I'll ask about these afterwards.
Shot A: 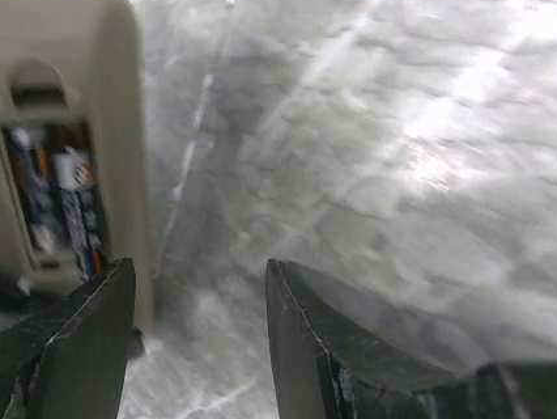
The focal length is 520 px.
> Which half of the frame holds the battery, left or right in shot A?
Left.
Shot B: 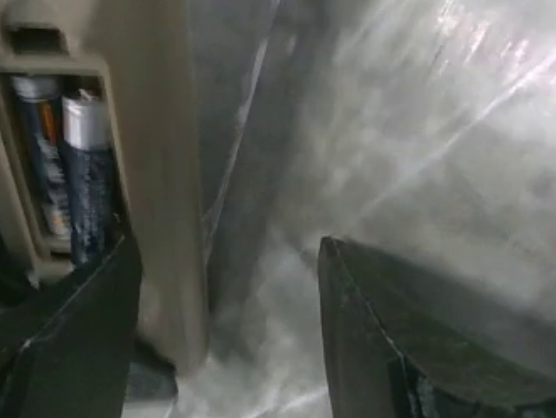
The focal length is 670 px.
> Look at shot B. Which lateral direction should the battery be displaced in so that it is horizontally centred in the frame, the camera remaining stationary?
Right.
